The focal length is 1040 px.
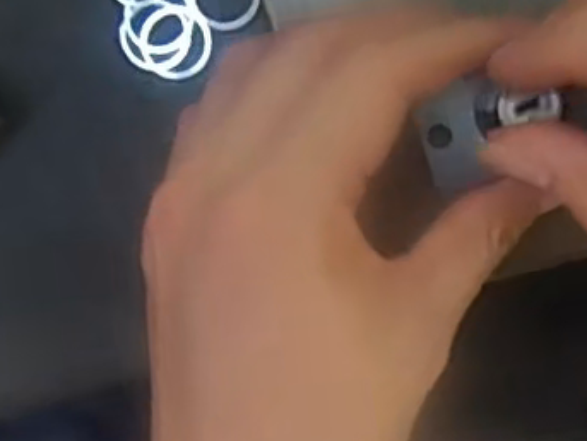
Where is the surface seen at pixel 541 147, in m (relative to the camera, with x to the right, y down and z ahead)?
(0.057, -0.017, 0.244)

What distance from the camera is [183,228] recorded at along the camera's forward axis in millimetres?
245

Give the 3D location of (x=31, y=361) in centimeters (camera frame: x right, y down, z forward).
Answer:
(-9.2, 5.0, 36.0)

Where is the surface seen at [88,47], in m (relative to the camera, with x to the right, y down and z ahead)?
(-0.068, -0.058, 0.338)

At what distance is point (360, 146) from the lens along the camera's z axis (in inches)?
9.41

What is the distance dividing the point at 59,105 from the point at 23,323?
7.9cm

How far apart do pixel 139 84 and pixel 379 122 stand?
12.1cm

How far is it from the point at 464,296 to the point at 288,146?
0.067 m

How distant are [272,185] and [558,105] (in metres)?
0.075

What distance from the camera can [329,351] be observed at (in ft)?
0.774

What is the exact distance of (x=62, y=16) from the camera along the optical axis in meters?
0.337

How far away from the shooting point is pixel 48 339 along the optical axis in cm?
35.8

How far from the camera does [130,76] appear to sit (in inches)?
13.28

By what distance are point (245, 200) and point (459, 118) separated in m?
0.069

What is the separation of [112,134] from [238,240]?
120mm

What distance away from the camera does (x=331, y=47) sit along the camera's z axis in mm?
260

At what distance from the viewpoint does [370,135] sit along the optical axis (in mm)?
240

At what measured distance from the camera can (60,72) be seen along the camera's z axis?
1.111 feet
